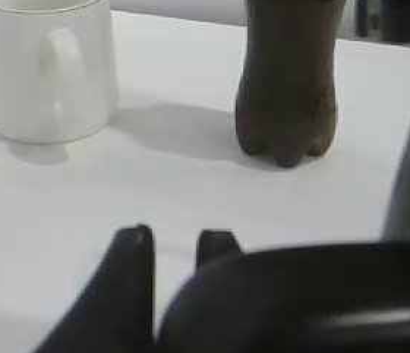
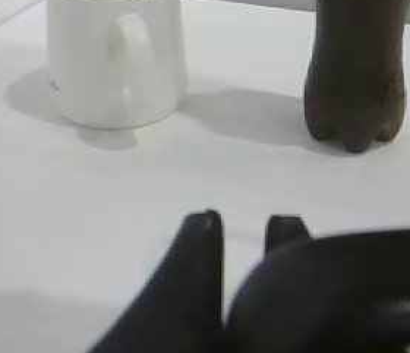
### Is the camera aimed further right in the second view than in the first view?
No.

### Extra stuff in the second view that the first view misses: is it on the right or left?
Left.

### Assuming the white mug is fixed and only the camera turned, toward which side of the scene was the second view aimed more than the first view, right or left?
Left.

